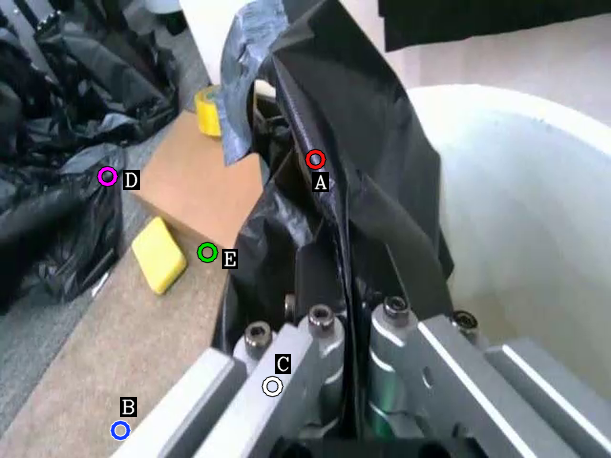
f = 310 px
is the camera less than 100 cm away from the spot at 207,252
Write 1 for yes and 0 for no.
1
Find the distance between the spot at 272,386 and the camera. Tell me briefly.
Roughly 6.9 cm.
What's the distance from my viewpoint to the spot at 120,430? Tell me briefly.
Looks like 44.7 cm.
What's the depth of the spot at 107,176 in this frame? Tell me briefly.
About 72.3 cm.
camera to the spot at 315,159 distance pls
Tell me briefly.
12.3 cm.
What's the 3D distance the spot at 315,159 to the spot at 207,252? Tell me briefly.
Just about 46.9 cm.
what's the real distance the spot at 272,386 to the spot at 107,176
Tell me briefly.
I get 80.5 cm.
